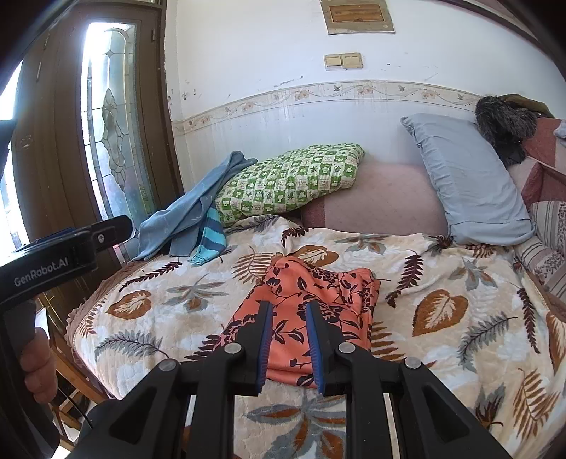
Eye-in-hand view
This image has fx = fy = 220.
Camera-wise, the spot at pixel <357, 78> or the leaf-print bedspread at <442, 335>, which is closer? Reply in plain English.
The leaf-print bedspread at <442, 335>, by the look of it.
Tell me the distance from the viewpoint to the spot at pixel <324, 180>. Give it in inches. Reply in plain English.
Maybe 26.4in.
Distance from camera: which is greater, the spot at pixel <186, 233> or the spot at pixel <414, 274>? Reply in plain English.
The spot at pixel <186, 233> is further away.
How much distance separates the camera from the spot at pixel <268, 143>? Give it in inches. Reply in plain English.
I'd say 40.7in.
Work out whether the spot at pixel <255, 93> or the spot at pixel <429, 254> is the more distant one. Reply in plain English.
I'd go with the spot at pixel <255, 93>.
